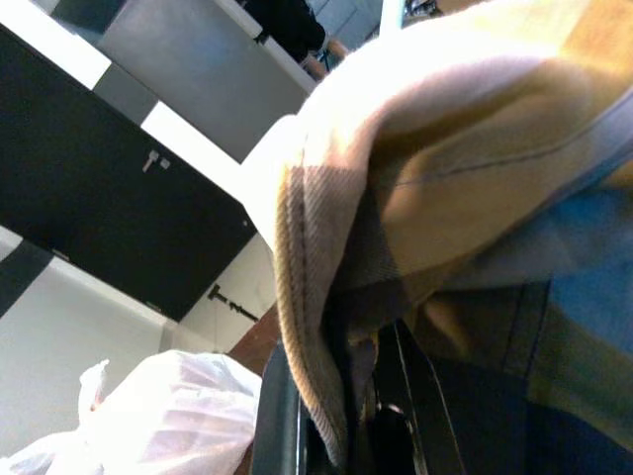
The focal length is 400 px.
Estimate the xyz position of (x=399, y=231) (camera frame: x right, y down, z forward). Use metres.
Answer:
(0.012, -0.001, 0.061)

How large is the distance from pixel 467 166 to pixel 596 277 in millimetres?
59

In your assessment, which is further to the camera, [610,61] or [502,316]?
[502,316]

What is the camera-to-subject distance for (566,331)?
0.099 metres

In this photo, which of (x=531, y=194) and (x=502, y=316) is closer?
(x=531, y=194)

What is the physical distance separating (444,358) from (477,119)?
0.183 feet

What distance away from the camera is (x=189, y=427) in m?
0.416

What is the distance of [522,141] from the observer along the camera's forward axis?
6.3 centimetres

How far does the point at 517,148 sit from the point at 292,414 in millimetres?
54

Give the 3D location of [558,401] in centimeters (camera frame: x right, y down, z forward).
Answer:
(5.9, 4.1, 10.0)

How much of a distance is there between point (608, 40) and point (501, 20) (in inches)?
0.86

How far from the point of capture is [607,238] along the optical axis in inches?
3.63

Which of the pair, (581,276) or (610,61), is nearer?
(610,61)

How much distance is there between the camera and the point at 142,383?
0.408 metres

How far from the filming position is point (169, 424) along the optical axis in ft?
1.331

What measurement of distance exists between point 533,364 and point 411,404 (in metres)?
0.053

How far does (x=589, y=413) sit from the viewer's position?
98mm

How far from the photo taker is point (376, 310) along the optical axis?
0.212 ft

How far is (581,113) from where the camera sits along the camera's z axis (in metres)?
0.065

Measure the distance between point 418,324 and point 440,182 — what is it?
4.2cm

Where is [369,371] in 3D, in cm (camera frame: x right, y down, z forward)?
(0.8, 2.2, 6.6)
